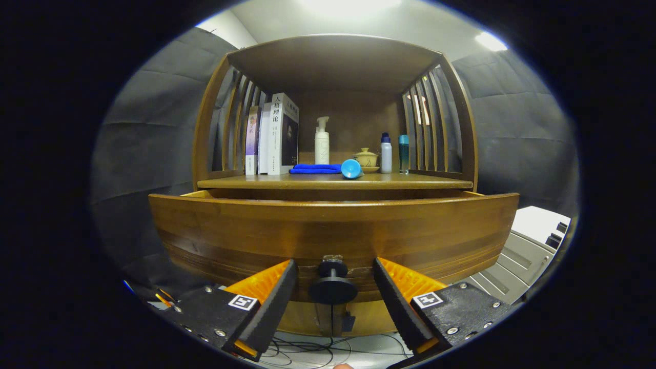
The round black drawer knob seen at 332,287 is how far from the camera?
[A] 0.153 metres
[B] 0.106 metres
B
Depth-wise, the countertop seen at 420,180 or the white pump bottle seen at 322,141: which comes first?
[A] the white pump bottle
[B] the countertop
B
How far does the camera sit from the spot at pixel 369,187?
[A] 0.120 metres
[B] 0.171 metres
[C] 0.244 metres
C
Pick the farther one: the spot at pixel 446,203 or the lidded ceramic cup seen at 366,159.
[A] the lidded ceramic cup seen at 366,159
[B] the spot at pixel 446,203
A
